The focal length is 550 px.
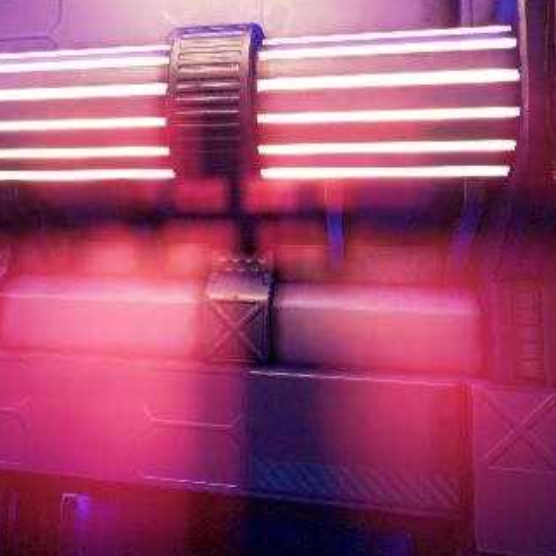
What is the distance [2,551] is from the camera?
3.42 meters

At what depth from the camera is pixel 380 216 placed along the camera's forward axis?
3.15 meters

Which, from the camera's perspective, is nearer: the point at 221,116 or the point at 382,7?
the point at 221,116

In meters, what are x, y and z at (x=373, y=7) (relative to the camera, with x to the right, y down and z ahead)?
(0.55, -1.57, 3.07)

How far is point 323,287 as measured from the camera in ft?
11.4

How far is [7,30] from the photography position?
3.37 metres

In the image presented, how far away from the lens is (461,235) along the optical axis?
293 centimetres

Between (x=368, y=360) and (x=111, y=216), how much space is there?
1.77 m

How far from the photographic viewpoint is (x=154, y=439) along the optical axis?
3.14 metres

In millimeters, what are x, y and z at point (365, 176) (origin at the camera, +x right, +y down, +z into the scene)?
(429, -519, 2766)

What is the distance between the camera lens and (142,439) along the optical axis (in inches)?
124

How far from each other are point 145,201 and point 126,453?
1419mm

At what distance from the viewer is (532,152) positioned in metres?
2.40

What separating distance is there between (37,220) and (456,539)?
3010 mm

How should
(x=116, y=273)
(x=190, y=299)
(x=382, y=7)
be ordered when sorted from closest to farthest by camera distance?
(x=382, y=7) < (x=190, y=299) < (x=116, y=273)

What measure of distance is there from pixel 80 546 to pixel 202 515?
3.34 ft

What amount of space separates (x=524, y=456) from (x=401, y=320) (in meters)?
0.89

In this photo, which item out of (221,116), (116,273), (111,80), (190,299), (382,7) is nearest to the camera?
(221,116)

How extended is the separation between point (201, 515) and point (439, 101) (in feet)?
9.09

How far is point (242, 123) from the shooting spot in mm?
2512

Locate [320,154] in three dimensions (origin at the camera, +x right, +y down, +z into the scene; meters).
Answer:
(0.20, -0.61, 2.65)

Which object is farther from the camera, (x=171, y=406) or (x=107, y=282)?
(x=107, y=282)

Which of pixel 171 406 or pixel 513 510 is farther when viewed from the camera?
pixel 171 406
